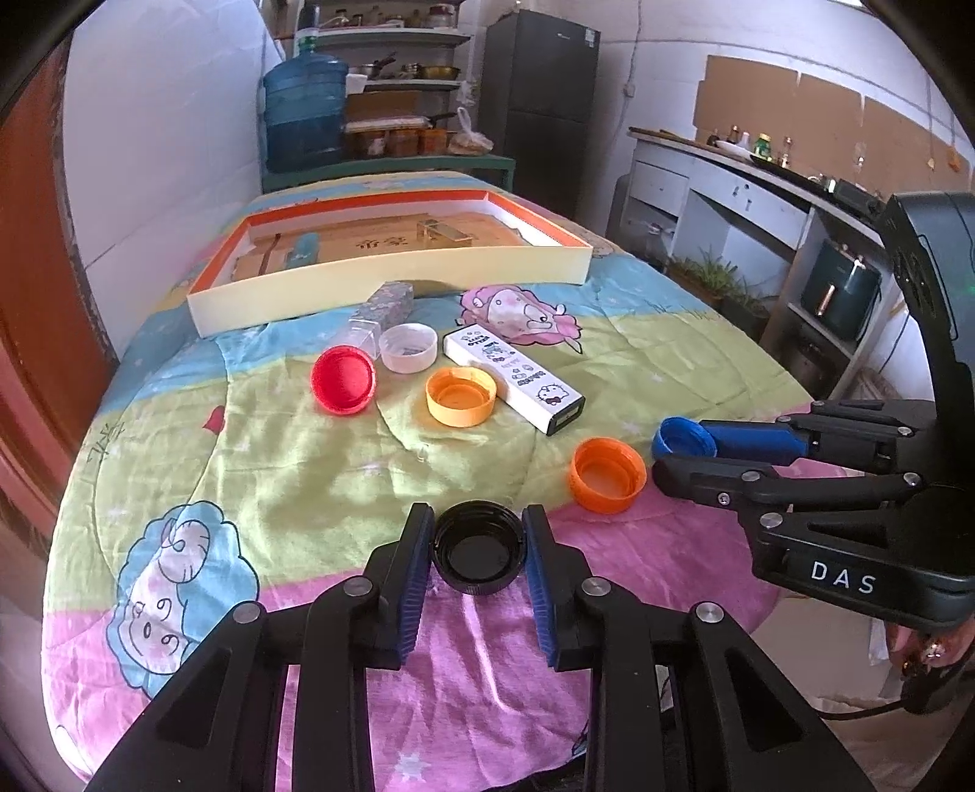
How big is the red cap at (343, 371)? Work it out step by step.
Real size ~ 3.1 cm
Edge pixels: (343, 345), (343, 415)
Apparent size = 415 - 345 = 70 px
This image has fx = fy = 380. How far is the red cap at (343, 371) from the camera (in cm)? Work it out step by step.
Depth = focal length * real size / apparent size = 380 * 3.1 / 70 = 16.8 cm
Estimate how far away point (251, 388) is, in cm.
16.8
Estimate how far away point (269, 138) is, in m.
0.754
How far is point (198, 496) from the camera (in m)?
0.121
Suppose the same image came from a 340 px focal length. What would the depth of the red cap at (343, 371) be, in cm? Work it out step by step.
Depth = focal length * real size / apparent size = 340 * 3.1 / 70 = 15.1 cm
